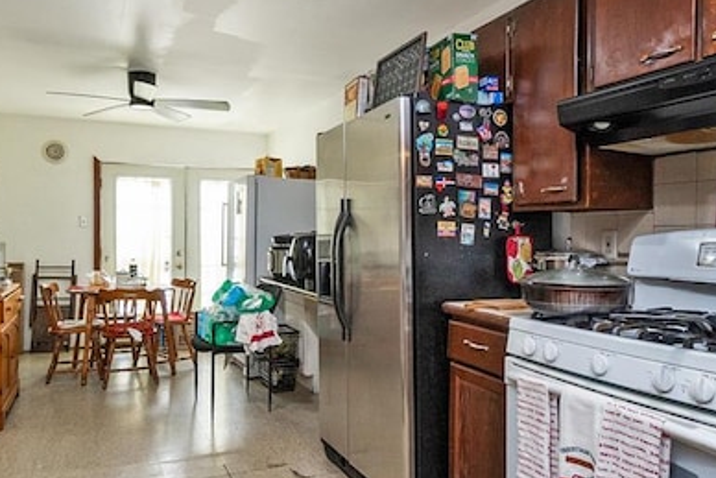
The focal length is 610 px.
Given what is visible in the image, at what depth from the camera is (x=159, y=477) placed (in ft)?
10.0

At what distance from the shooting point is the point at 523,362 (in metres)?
2.09

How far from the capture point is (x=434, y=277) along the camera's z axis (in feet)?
8.55

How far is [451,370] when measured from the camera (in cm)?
259

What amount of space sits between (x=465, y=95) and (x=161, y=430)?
268 cm

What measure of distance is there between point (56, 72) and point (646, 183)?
13.6ft

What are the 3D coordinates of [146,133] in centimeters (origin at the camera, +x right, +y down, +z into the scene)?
(-242, -121, 672)

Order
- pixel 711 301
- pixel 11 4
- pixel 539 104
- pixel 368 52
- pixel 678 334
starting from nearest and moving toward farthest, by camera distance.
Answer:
1. pixel 678 334
2. pixel 711 301
3. pixel 539 104
4. pixel 11 4
5. pixel 368 52

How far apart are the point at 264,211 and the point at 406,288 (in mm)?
2883

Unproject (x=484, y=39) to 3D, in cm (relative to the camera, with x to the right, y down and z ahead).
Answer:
(61, -97, 294)

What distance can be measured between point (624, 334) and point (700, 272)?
0.51 m

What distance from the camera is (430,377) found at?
2.63m

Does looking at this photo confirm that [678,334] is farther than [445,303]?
No

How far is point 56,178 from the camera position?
629 centimetres

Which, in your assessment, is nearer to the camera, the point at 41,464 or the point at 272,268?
the point at 41,464

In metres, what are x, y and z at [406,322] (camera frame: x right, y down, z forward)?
(0.20, 0.34, 2.57)

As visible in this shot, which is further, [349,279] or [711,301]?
[349,279]

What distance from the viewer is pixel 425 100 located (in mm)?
2516

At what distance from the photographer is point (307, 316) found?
4622 millimetres

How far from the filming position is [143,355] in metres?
5.81

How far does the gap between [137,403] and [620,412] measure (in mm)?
3535

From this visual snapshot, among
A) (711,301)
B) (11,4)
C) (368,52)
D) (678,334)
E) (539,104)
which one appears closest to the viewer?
(678,334)

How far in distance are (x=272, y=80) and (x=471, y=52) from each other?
2540 mm
